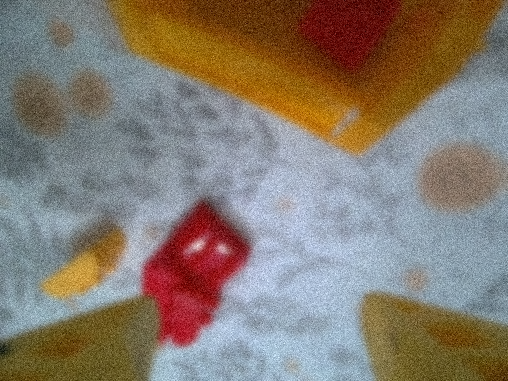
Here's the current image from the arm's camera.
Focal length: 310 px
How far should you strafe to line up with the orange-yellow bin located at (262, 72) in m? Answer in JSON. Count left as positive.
{"left_m": -0.002}
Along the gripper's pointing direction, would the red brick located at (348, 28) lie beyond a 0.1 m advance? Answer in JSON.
{"value": false}
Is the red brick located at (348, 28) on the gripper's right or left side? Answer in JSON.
{"value": "right"}
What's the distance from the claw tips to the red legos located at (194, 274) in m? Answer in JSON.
{"value_m": 0.117}
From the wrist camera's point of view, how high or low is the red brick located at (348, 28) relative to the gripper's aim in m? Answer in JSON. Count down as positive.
{"down_m": -0.079}
